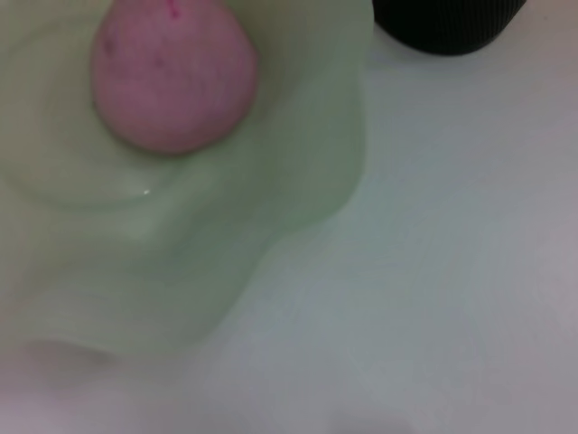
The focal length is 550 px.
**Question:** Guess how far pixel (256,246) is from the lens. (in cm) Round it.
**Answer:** Its depth is about 23 cm.

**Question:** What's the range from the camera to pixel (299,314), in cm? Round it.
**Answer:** It's 23 cm away.

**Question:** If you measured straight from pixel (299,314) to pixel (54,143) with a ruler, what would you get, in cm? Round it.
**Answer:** They're about 12 cm apart.

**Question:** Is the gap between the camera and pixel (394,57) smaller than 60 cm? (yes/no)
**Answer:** yes

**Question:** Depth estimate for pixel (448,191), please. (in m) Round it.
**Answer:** It's 0.25 m away.

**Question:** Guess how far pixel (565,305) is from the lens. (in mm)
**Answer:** About 243 mm from the camera.

